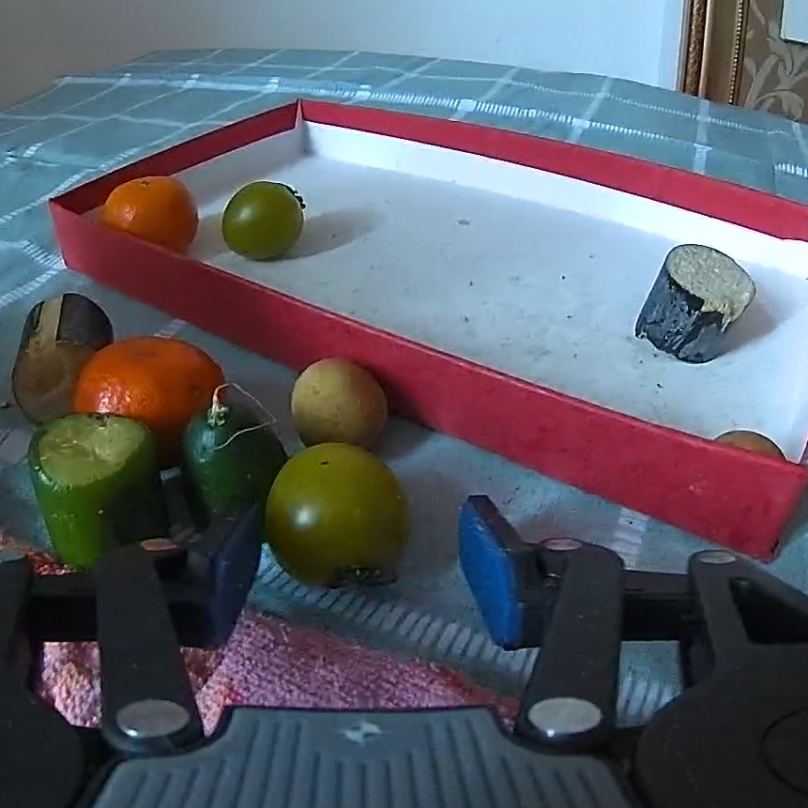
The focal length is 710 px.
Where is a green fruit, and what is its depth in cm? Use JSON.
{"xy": [338, 512], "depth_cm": 15.2}
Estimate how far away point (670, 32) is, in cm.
75.2
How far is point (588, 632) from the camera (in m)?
0.07
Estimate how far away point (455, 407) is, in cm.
19.6
